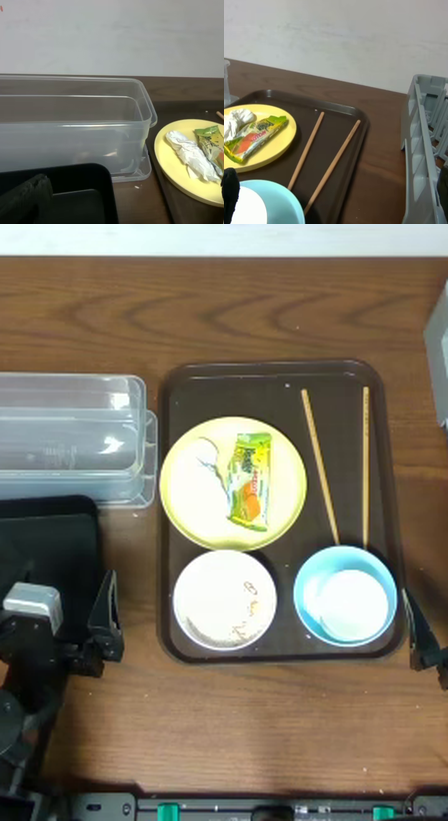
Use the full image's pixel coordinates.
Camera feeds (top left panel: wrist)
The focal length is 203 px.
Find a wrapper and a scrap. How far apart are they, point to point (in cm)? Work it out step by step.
Wrapper: at (218, 149), depth ≈ 33.3 cm
Scrap: at (189, 155), depth ≈ 30.7 cm
Offset across the image ≈ 5.4 cm
Depth offset = 33.3 − 30.7 = 2.6 cm
Total distance = √(offset across the image² + depth offset²) = √(5.4² + 2.6²) = 6.0 cm
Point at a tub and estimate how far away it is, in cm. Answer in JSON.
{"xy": [41, 130], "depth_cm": 21.9}
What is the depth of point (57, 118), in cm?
36.1
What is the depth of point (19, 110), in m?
0.338
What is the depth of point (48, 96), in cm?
33.3
